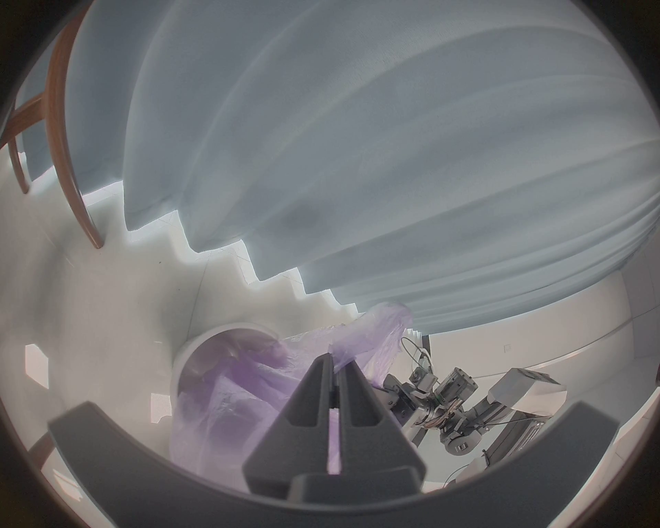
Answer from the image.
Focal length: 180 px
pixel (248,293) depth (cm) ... 53.0
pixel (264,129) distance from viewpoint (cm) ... 17.7
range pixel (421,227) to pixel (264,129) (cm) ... 39.4
